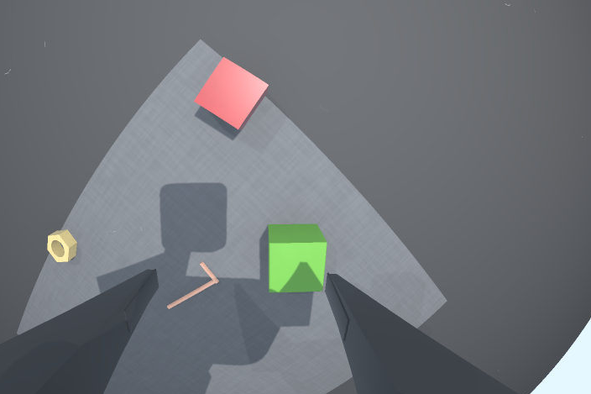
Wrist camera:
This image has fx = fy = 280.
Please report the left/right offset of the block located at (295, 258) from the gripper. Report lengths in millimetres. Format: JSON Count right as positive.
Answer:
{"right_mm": 32}
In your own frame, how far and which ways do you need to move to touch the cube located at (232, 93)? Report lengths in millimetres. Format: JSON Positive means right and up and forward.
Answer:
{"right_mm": -7, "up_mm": 92, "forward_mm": 47}
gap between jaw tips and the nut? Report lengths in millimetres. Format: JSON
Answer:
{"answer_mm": 194}
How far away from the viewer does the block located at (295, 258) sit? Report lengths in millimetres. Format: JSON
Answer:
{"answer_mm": 173}
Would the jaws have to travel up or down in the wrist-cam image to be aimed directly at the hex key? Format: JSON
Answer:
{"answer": "down"}
